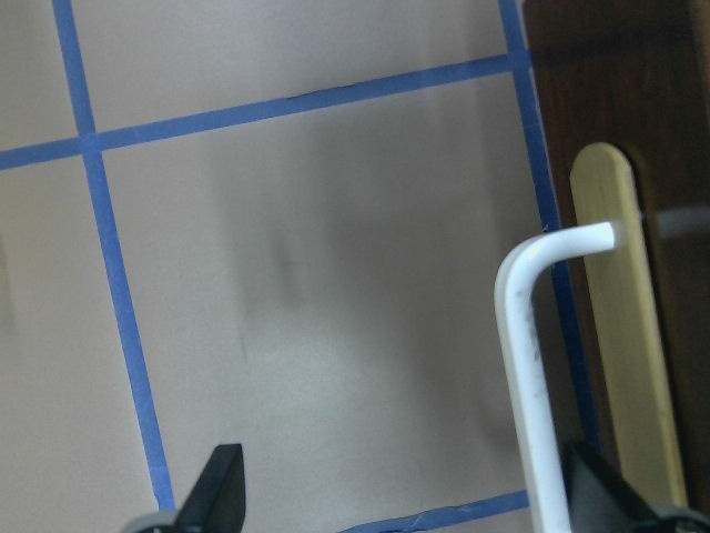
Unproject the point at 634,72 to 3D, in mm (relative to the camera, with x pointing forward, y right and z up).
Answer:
(161, 87, 61)

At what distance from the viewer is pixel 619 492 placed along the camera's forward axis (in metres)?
0.115

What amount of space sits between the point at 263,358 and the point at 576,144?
0.190 m

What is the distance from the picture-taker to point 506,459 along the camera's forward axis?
0.954 feet

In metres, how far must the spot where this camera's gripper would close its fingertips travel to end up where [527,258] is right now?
0.077

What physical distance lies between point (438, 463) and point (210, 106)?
23.6cm

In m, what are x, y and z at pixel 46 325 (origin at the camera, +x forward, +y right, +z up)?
(0.281, -0.171, -0.031)

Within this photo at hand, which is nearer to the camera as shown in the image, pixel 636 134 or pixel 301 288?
pixel 636 134

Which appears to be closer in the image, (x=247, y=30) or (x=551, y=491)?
(x=551, y=491)

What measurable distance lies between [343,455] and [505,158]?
0.190m

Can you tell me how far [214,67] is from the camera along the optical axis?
0.283 meters

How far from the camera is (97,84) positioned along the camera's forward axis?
28.1cm

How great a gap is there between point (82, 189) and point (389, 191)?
6.63 inches

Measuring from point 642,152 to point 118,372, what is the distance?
10.61 inches

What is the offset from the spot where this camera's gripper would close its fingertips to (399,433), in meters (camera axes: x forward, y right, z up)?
(0.128, 0.011, -0.035)

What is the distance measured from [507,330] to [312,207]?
146mm

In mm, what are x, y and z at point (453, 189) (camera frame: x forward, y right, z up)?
(288, 53, 44)

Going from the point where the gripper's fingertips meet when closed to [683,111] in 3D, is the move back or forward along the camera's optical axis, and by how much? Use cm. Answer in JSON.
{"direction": "back", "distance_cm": 2.0}

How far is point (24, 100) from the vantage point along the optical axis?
11.00 inches

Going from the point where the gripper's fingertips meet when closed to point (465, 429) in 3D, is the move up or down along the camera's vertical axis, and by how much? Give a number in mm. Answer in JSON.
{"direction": "down", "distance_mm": 33}

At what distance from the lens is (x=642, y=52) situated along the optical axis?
155 millimetres

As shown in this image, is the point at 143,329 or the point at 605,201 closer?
the point at 605,201

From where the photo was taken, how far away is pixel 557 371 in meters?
0.291

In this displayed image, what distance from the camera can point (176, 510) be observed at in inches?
11.19

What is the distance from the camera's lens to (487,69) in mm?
288
